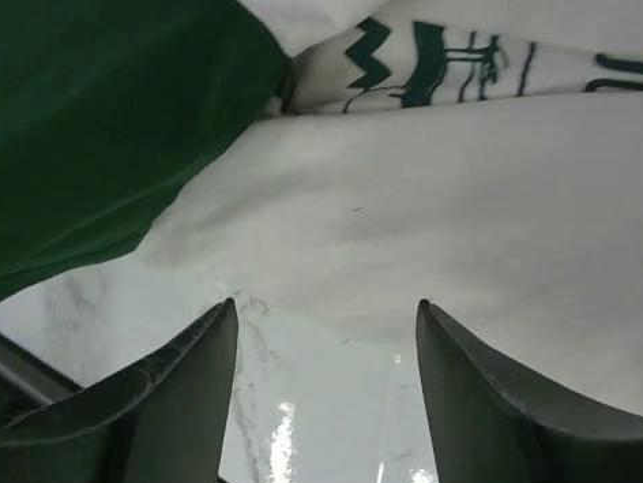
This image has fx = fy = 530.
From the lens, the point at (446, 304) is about 0.221 m away.
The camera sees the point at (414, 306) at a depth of 0.238 m.
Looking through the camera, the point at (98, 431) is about 0.066 m away.
